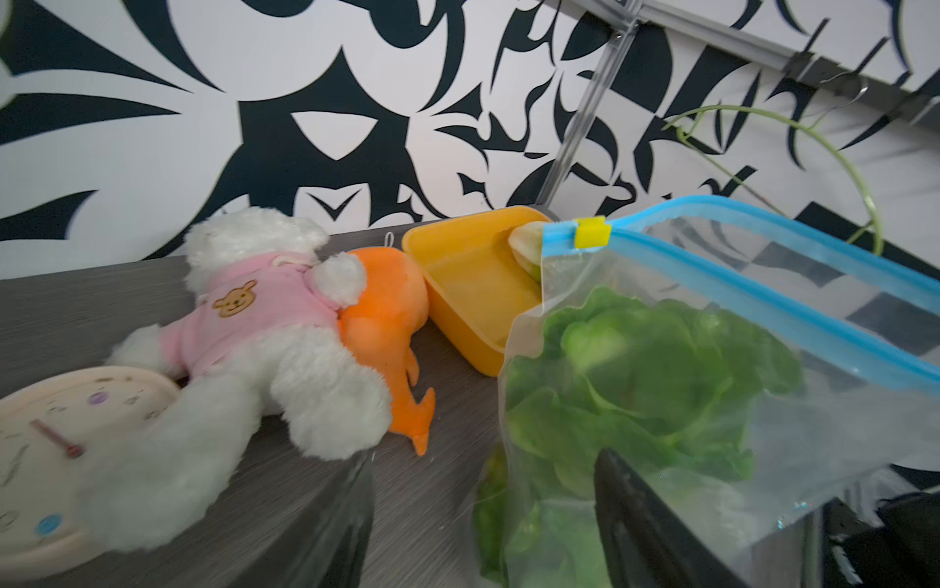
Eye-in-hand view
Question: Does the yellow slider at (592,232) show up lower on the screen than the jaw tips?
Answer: no

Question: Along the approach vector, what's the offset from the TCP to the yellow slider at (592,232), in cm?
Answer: 8.5 cm

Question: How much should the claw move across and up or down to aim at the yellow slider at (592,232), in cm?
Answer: 5.3 cm to the right and 3.8 cm up

